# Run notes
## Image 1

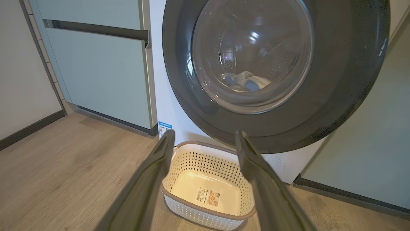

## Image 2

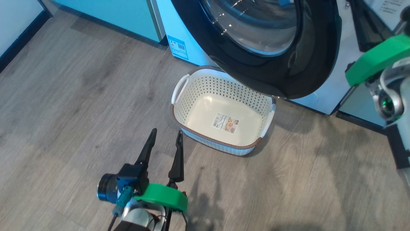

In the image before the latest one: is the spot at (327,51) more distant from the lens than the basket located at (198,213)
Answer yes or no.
No.

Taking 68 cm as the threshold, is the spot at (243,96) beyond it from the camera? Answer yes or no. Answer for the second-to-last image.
No.

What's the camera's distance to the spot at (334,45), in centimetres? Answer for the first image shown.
32.5 cm.

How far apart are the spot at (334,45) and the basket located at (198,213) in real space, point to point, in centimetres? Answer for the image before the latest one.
51.7 cm.

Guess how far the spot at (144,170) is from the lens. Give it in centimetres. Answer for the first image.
7.1 cm.

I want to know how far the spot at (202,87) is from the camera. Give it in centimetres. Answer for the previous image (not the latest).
51.6 cm.

